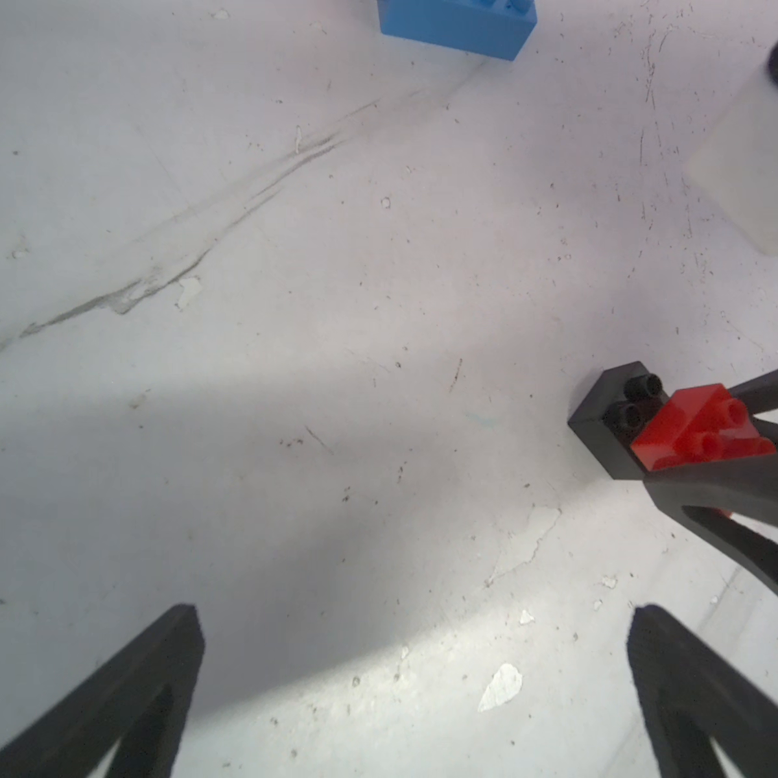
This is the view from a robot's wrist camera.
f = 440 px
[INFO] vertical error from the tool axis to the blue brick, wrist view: up by 13.0 centimeters
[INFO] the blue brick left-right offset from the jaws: right by 2.8 centimeters
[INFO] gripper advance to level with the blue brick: 16.4 centimeters
